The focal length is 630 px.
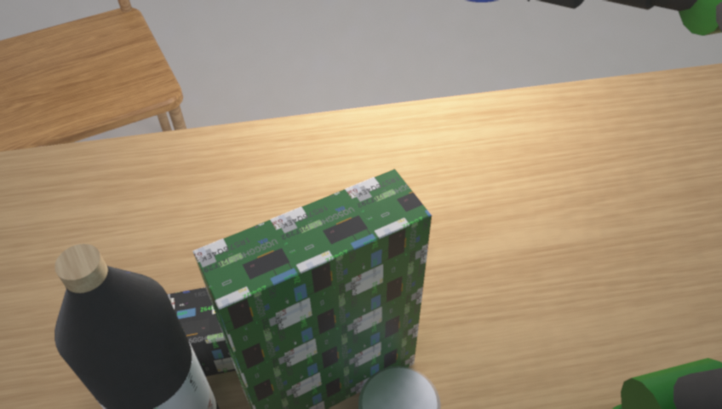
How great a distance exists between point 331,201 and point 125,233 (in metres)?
0.432

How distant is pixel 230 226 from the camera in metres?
0.845

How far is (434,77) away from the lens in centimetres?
214.3

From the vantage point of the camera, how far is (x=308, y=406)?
2.138 ft

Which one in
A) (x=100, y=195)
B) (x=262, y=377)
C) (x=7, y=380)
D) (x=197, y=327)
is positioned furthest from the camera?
(x=100, y=195)

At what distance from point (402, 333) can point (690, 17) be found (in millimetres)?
426

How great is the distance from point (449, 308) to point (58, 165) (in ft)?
1.961

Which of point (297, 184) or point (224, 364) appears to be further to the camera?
point (297, 184)

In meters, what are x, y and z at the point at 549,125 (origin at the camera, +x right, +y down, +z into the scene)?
(0.288, -0.120, 0.964)

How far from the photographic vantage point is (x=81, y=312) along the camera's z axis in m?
0.444

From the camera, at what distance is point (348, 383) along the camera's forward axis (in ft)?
2.168

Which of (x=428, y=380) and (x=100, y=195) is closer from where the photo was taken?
(x=428, y=380)

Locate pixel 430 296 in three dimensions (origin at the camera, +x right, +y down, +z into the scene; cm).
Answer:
(8.5, 11.2, 77.2)

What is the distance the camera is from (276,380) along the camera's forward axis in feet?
1.892

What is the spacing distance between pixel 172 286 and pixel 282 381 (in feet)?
0.869

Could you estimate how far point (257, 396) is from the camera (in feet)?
1.905

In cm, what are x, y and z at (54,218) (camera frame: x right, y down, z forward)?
(-41.6, 1.9, 85.7)

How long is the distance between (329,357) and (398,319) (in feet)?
0.251

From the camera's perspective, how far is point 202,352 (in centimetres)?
66.5

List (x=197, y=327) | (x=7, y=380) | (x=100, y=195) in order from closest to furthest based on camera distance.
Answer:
(x=197, y=327)
(x=7, y=380)
(x=100, y=195)

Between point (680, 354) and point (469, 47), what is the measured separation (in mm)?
1697

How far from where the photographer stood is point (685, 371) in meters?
0.542
